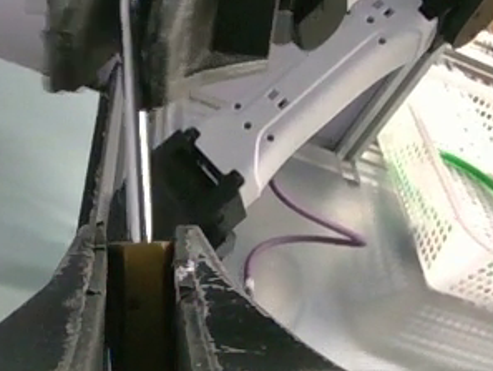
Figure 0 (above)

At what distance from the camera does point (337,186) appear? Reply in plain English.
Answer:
That's 84.9 cm.
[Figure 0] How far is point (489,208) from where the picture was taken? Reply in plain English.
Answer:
Estimated at 96.4 cm.
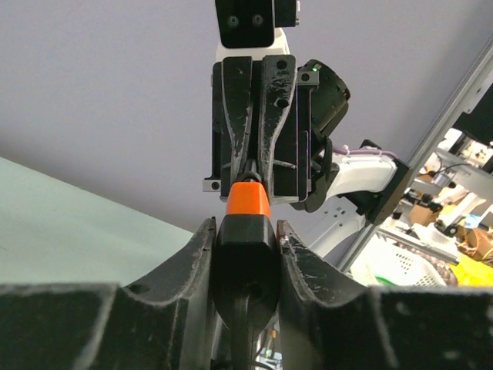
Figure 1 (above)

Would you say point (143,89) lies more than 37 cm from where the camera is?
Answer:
Yes.
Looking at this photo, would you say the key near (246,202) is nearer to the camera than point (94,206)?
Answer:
Yes.
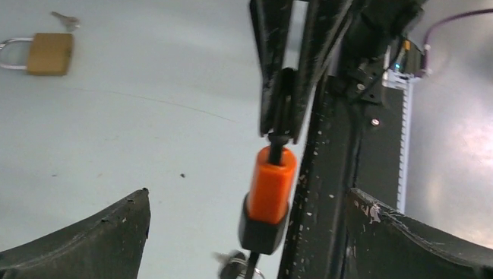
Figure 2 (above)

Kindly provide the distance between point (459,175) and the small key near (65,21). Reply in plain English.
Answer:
Roughly 61.4 cm in a straight line.
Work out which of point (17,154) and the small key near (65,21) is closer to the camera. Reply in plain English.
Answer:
Point (17,154) sits closer.
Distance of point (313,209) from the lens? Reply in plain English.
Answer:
Approximately 40.7 cm.
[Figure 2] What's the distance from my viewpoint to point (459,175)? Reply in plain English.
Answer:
Somewhere near 44.2 cm.
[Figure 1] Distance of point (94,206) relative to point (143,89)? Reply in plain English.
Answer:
29.0 cm or so.
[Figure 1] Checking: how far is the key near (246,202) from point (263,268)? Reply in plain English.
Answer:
Roughly 3.0 cm in a straight line.
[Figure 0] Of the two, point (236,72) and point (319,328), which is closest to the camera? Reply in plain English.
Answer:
Point (236,72) is closest.
